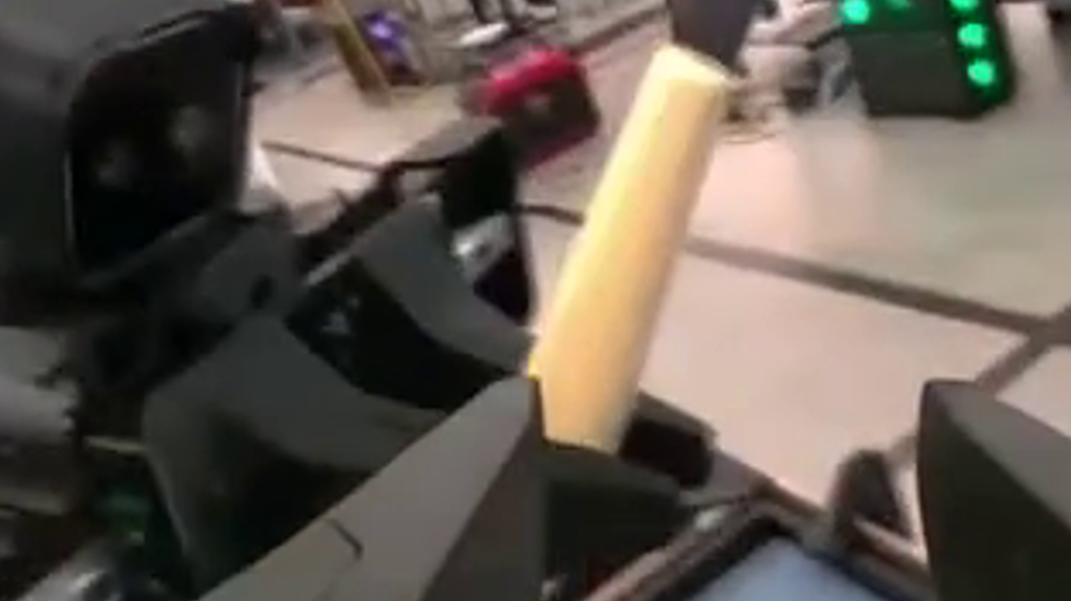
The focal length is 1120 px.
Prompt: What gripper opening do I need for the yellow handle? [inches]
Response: 0.6 in.

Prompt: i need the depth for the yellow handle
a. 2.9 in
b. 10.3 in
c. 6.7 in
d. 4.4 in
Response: c.

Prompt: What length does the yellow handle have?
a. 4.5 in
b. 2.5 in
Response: b.

